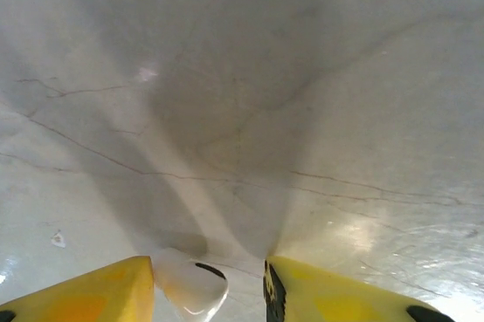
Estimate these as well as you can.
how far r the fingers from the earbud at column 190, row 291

about 6 mm

